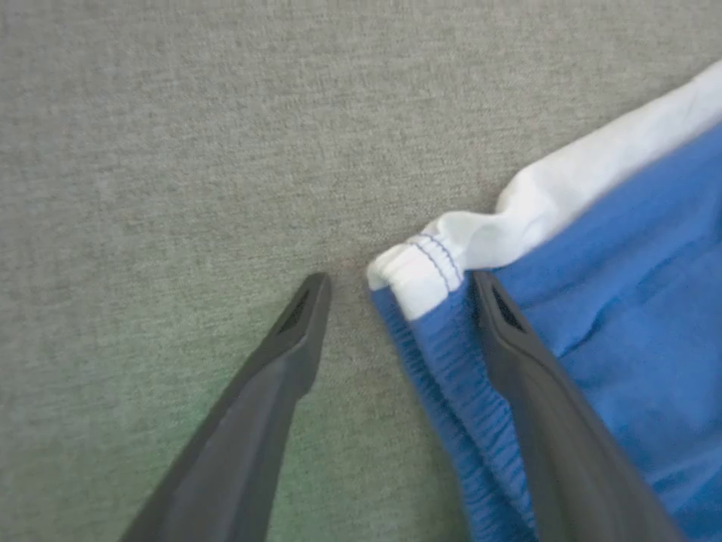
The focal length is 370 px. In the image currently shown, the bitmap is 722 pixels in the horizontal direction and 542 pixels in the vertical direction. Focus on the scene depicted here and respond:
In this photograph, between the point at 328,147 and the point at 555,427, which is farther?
the point at 328,147

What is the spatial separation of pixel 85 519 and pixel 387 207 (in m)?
0.112

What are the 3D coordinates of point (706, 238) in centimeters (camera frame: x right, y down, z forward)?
(10.8, -1.0, 10.5)

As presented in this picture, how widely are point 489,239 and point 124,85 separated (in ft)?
0.344

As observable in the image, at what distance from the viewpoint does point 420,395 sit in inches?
3.96

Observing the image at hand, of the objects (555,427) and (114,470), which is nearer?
(555,427)

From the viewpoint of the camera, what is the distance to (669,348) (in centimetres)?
10.2

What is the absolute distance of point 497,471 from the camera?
0.097 m

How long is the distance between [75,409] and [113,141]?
0.069 m

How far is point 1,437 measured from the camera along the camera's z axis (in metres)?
0.094

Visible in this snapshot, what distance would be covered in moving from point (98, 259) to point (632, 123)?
15.5 centimetres

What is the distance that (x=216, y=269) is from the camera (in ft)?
0.321

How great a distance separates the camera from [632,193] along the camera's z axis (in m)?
0.102

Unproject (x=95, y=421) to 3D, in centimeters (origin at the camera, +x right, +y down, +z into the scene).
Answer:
(-6.7, 3.8, 9.6)

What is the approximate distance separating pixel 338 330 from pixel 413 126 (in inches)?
2.38

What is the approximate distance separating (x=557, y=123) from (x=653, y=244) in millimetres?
46

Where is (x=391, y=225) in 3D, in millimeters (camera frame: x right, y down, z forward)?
(8, -13, 101)

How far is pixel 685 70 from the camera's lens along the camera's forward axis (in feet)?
0.361

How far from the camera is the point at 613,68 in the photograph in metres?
0.107

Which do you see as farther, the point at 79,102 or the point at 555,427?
the point at 79,102

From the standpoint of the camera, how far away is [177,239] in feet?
0.319
